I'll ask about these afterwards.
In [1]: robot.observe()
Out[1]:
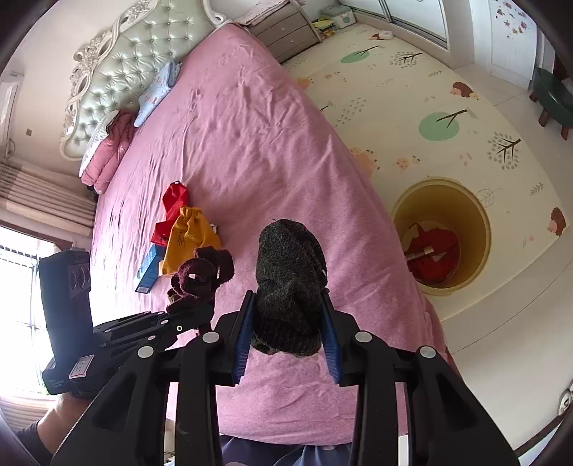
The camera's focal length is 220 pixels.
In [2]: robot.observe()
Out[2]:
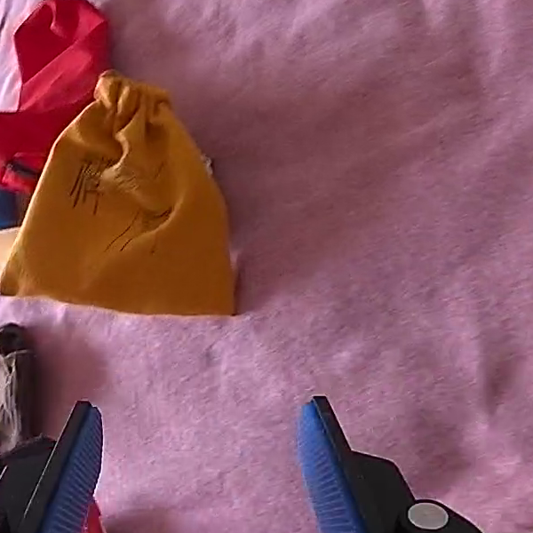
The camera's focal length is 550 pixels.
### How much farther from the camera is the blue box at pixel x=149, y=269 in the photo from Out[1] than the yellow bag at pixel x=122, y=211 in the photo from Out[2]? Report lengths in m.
0.203

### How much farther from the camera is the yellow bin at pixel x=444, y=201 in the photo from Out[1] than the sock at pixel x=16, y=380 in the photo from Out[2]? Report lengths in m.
0.163

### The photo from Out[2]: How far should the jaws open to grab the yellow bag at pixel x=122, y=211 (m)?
0.106

